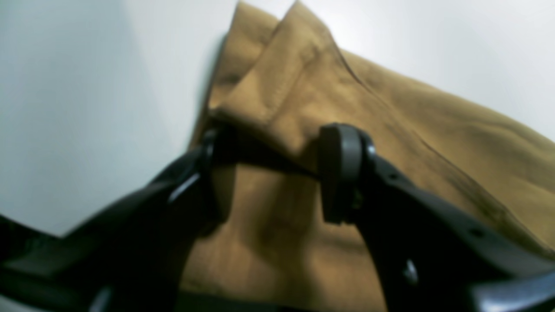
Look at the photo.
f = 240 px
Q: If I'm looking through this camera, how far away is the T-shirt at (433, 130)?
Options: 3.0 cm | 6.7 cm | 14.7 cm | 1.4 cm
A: 14.7 cm
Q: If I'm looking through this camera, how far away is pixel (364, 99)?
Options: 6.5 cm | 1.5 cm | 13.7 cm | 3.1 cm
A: 13.7 cm
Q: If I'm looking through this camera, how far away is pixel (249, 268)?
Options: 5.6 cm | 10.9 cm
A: 10.9 cm
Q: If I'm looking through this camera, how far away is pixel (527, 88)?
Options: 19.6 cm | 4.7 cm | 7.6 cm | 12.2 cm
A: 19.6 cm
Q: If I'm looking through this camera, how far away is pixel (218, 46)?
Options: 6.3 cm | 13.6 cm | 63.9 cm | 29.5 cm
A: 13.6 cm
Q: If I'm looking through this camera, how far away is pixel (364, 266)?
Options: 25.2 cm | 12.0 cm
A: 12.0 cm
